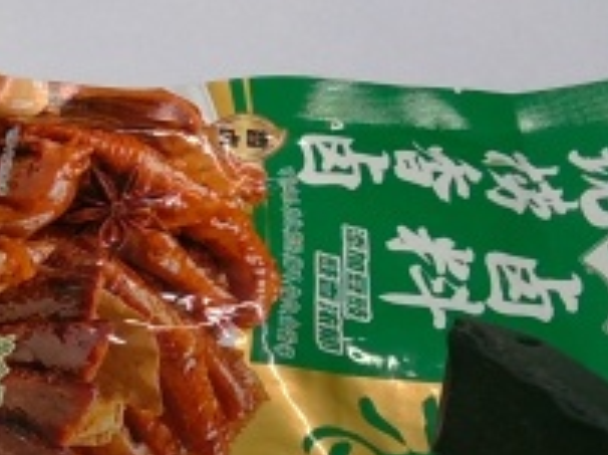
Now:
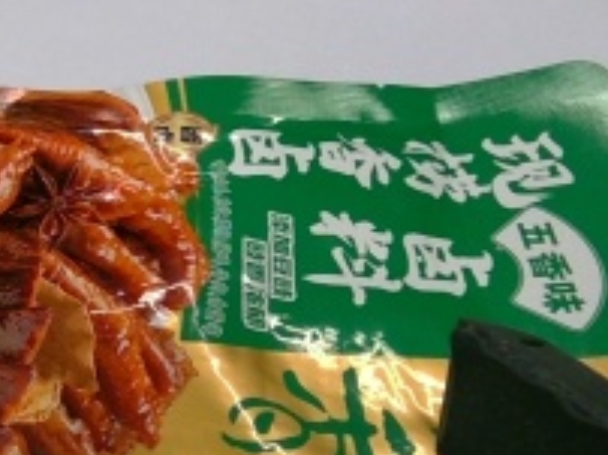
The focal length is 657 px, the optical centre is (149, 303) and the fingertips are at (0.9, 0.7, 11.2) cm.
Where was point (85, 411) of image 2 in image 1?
[150, 434]
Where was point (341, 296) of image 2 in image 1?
[420, 319]
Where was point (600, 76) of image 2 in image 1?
out of view
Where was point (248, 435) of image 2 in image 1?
out of view
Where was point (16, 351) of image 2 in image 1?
[76, 366]
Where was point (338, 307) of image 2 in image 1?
[417, 331]
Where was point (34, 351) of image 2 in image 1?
[95, 367]
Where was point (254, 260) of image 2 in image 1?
[327, 277]
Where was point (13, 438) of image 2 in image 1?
out of view
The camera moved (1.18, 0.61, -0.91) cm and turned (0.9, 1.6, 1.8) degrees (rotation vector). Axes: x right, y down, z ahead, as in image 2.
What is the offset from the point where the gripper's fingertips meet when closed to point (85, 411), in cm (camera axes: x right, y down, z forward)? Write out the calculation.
In image 1: (150, 434)
Lens distortion: small
With the camera's turn undone = (150, 434) rotated by (-0.9, -1.6, -1.8) degrees = (136, 445)
Shift in x = 136 − 85 = 51 px
Pixels from centre = 136 − 149 = -13 px
Depth = (focal length × move right − pixels from centre × move ahead) ÷ shift = (657 × 1.18 − (-13) × (-0.91)) ÷ 51 = (775.26 − 11.83) ÷ 51 = 763.43 ÷ 51 = 15.0 cm
Right of the camera = (x − centre x) × depth ÷ focal length = (85 − 149) × 15.0 ÷ 657 = -1.5 cm
Down from the camera = (y − centre y) × depth ÷ focal length = (411 − 303) × 15.0 ÷ 657 = 2.5 cm
From the fingertips = (right, down, depth) − fingertips = (-1.5, 2.5, 15.0) − (0.9, 0.7, 11.2) = (-2.4, 1.8, 3.8) cm
Between the fingers? no
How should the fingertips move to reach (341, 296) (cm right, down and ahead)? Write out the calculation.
In image 1: (420, 319)
Lens distortion: small
With the camera's turn undone = (420, 319) rotated by (-0.9, -1.6, -1.8) degrees = (399, 321)
Shift in x = 399 − 341 = 58 px
Pixels from centre = 399 − 149 = 250 px
Depth = (focal length × move right − pixels from centre × move ahead) ÷ shift = (657 × 1.18 − 250 × (-0.91)) ÷ 58 = (775.26 − (-227.5)) ÷ 58 = 1002.76 ÷ 58 = 17.3 cm
Right of the camera = (x − centre x) × depth ÷ focal length = (341 − 149) × 17.3 ÷ 657 = 5.1 cm
Down from the camera = (y − centre y) × depth ÷ focal length = (296 − 303) × 17.3 ÷ 657 = -0.2 cm
From the fingertips = (right, down, depth) − fingertips = (5.1, -0.2, 17.3) − (0.9, 0.7, 11.2) = (4.2, -0.9, 6.1) cm
Between the fingers? no
